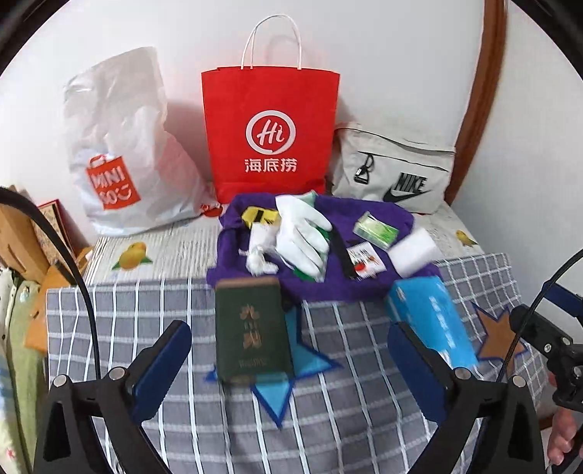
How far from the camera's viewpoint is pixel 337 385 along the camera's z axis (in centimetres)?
24.5

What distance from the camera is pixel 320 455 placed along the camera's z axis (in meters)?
0.179

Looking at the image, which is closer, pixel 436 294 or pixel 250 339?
pixel 250 339

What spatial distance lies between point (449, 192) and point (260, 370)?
0.818 m

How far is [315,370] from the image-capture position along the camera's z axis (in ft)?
0.851

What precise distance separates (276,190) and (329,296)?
24.1 cm

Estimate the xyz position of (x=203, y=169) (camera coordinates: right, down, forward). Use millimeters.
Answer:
(-209, -165, 526)

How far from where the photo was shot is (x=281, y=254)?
33.6 cm

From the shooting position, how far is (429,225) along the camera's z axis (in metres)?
0.502

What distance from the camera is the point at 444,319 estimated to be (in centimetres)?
25.6

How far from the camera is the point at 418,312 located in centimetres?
26.8

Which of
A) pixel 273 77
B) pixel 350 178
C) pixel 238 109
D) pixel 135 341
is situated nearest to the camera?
pixel 135 341

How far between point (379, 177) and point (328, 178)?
112 millimetres

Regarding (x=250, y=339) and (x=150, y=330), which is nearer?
(x=250, y=339)

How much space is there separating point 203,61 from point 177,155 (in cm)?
22.8

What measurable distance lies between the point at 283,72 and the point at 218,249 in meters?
0.300

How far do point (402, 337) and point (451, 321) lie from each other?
9.61 inches

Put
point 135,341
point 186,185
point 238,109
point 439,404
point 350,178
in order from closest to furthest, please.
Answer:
point 439,404 < point 135,341 < point 238,109 < point 186,185 < point 350,178

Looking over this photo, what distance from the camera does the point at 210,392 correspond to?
0.729ft

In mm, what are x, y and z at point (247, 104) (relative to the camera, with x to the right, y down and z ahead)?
(-71, -219, 342)

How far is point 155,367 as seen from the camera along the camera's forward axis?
67 millimetres

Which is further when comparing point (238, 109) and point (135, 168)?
point (238, 109)

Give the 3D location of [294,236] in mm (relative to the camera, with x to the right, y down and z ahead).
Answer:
(5, 0, 338)
